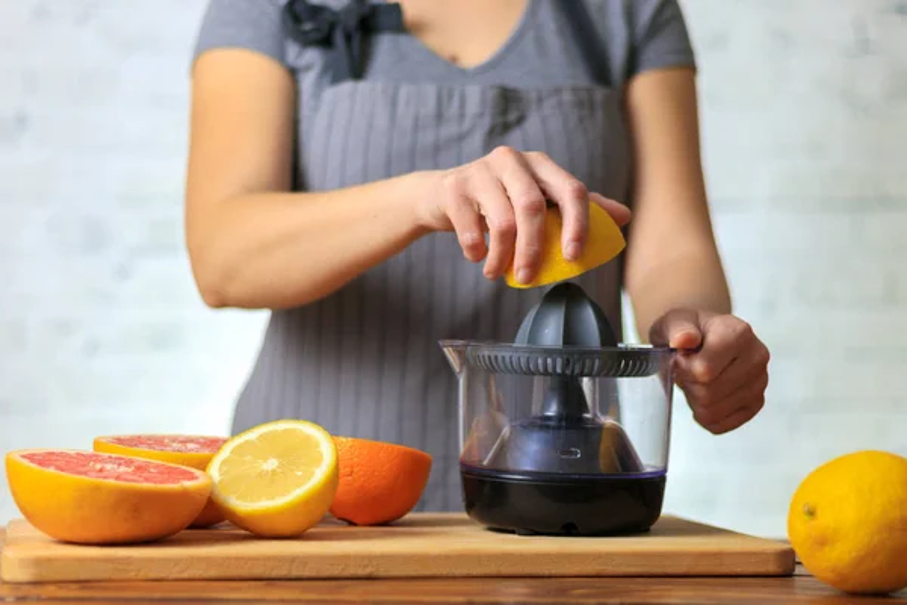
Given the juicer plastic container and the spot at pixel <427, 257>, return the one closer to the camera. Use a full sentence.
Of the two, the juicer plastic container and the spot at pixel <427, 257>, the one nearest the camera is the juicer plastic container.
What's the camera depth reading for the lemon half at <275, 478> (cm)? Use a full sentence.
The distance from the camera to the lemon half at <275, 478> is 123 cm.
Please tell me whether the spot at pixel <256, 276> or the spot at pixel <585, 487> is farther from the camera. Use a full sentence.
Seen from the camera, of the spot at pixel <256, 276> and the spot at pixel <585, 487> the further one is the spot at pixel <256, 276>.
